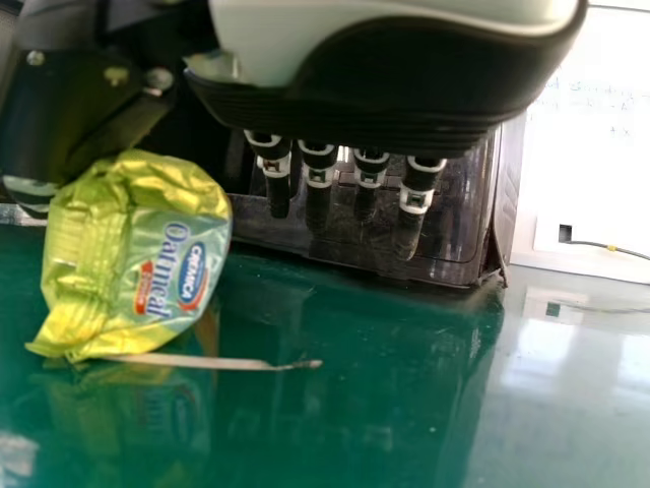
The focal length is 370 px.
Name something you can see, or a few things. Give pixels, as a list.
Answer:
- blue oval logo [191,276]

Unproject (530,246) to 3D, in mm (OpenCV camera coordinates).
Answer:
(351, 49, 628)

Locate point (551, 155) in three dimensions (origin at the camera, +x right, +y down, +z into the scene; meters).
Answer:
(0.408, -0.125, 0.638)

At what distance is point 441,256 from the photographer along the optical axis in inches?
7.67

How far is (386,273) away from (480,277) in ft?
0.180

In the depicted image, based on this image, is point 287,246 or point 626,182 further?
point 626,182

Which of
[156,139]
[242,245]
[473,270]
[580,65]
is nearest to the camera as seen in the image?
[473,270]

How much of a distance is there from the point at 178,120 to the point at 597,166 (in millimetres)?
718

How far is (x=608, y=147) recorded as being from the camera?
0.587 meters

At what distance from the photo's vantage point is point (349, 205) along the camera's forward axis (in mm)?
221

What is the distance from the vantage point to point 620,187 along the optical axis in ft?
1.865

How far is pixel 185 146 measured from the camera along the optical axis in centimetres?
48.8

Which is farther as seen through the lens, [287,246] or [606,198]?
[606,198]

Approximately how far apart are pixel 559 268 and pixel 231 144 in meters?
0.604

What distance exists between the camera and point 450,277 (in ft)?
0.631

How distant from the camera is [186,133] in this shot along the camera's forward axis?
1.589 feet

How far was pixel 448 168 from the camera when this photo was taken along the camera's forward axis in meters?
0.194
